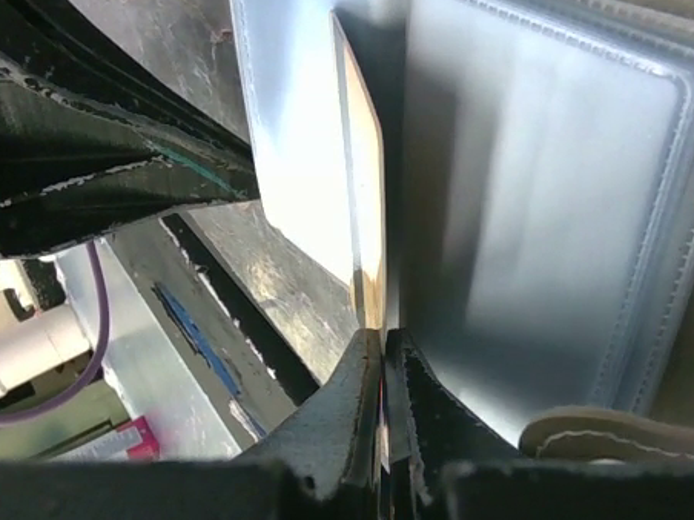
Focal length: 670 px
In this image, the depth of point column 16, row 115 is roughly 17 centimetres.
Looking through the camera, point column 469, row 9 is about 11 centimetres away.
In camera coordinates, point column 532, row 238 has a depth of 11 centimetres.
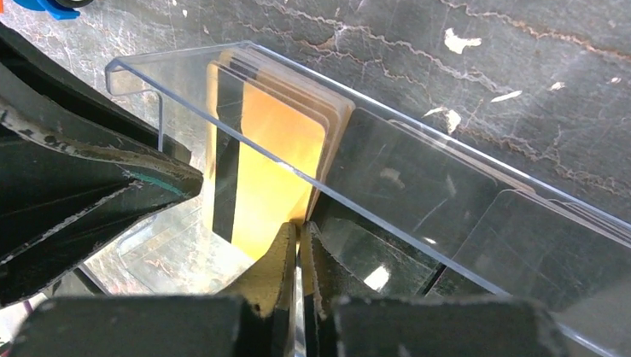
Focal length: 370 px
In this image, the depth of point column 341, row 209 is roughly 16 centimetres.
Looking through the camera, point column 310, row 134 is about 13 centimetres away.
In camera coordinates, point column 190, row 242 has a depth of 24 centimetres.
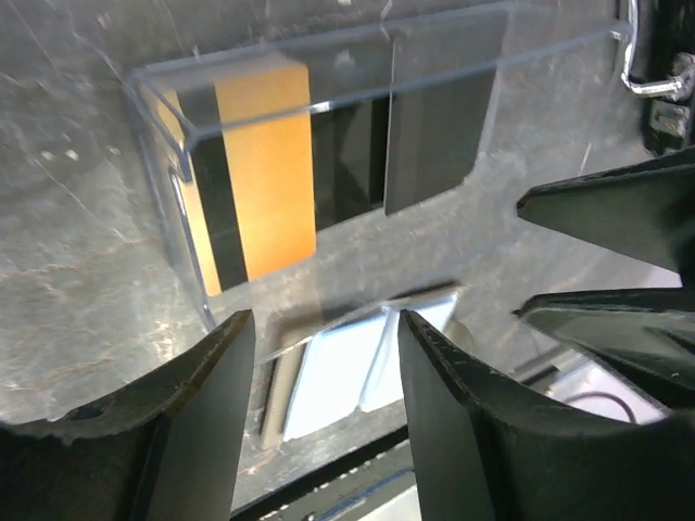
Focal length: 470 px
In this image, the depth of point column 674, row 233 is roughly 18 centimetres.
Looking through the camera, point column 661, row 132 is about 38 centimetres away.
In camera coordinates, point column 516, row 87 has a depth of 28 centimetres.
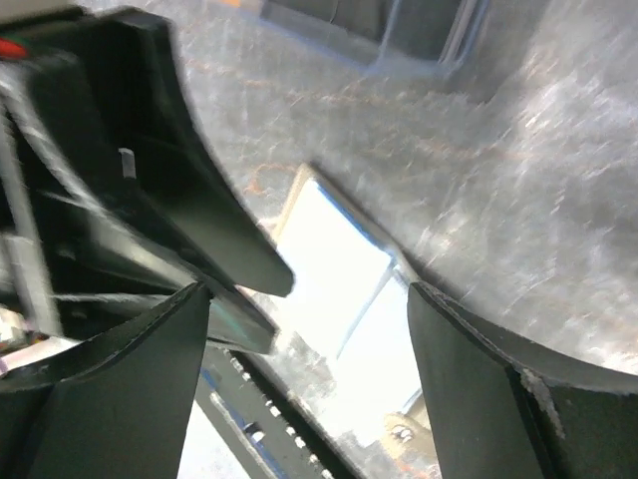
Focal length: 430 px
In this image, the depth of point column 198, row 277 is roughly 15 centimetres.
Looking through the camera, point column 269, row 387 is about 37 centimetres away.
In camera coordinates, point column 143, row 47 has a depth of 15 centimetres.
